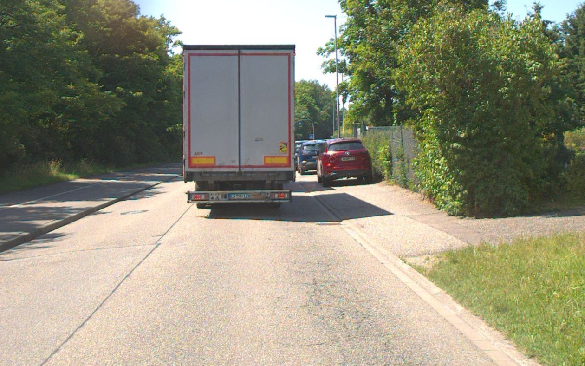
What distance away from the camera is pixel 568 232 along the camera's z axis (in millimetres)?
10775

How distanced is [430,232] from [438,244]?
152 cm

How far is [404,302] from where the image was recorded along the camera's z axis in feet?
25.3

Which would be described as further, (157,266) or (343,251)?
(343,251)

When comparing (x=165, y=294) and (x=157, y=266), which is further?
(x=157, y=266)

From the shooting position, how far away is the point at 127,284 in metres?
8.48

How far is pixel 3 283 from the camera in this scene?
955cm

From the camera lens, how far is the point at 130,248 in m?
11.9

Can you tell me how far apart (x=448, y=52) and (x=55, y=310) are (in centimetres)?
1002

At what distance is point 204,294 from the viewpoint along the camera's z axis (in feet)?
26.2

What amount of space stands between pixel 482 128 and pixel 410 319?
845cm

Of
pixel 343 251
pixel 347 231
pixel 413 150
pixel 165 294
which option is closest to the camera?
pixel 165 294

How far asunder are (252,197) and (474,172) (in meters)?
4.98

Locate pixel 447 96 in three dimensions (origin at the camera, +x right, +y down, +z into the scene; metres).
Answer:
(3.22, -1.71, 15.64)

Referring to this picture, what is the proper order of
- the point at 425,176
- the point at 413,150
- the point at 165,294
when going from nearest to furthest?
the point at 165,294 < the point at 425,176 < the point at 413,150

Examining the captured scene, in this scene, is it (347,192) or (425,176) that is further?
(347,192)

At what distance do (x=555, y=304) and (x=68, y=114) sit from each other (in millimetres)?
38992

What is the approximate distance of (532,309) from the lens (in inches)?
264

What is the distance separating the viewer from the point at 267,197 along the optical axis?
55.5 ft

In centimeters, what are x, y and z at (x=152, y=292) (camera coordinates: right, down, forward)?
(-151, 112, 806)

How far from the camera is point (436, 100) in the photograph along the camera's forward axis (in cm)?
1600

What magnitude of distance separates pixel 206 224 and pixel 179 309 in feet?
28.2

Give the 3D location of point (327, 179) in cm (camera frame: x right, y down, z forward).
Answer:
(128, -12, 2764)
